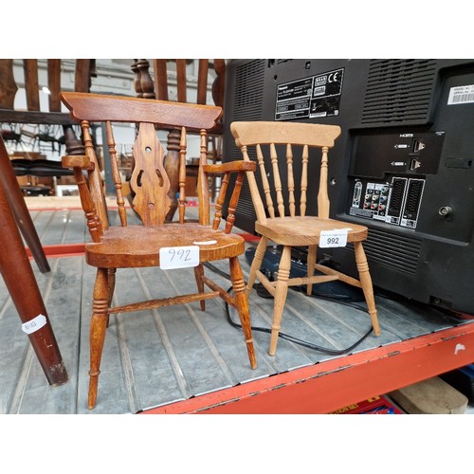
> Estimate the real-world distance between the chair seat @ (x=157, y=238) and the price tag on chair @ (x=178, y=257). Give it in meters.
About 0.057 meters.
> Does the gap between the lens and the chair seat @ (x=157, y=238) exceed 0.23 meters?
Yep.
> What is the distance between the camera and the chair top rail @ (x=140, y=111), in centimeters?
About 45.1 centimeters.
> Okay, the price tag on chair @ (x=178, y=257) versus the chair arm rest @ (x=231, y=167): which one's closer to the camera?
The price tag on chair.
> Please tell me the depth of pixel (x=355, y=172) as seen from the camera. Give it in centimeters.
About 53.4 centimeters.
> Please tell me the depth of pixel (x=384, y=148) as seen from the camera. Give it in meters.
About 0.492 meters.
